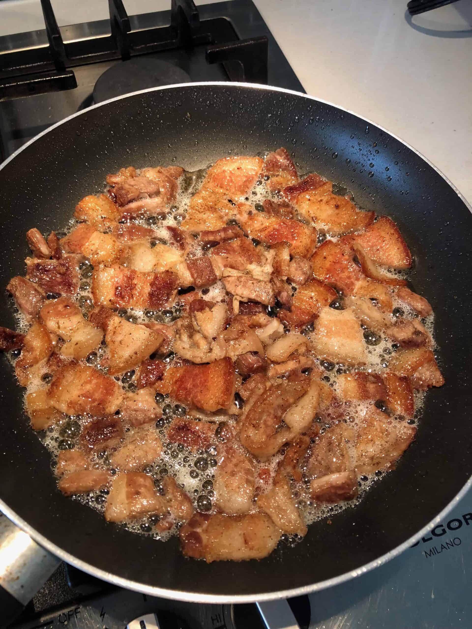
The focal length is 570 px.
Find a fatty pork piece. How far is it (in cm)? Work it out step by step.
Pixel: (229, 536)
Endpoints: (180, 539), (281, 534)
Apparent size = sqrt((281 - 180)**2 + (539 - 534)**2) = 101 px
Actual size ~ 5.3 cm
Distance = focal length * actual size / apparent size = 570 * 5.3 / 101 = 29.9 cm
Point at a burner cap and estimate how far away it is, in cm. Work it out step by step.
Pixel: (136, 77)
Endpoints: (94, 87), (184, 70)
Apparent size = sqrt((184 - 94)**2 + (87 - 70)**2) = 92 px
Actual size ~ 7.2 cm
Distance = focal length * actual size / apparent size = 570 * 7.2 / 92 = 44.6 cm
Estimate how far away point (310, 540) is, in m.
0.313
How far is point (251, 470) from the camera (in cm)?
32.7
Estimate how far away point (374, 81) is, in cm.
52.8
